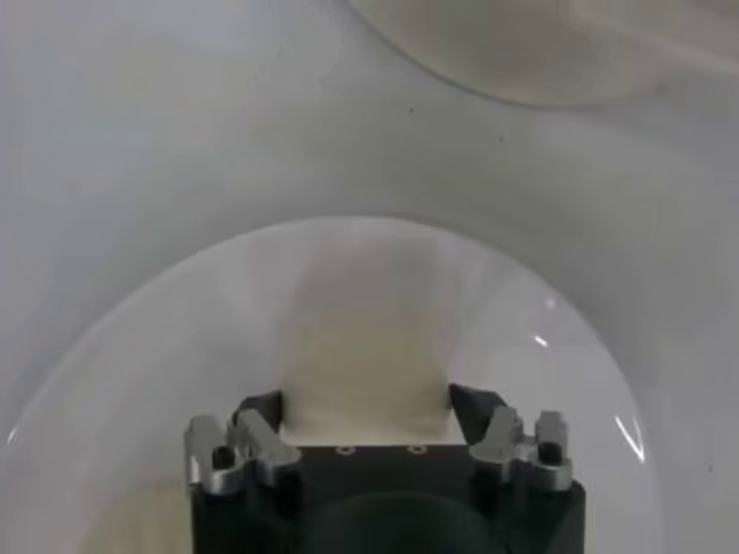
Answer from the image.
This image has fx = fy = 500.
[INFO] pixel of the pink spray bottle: can't see any pink spray bottle
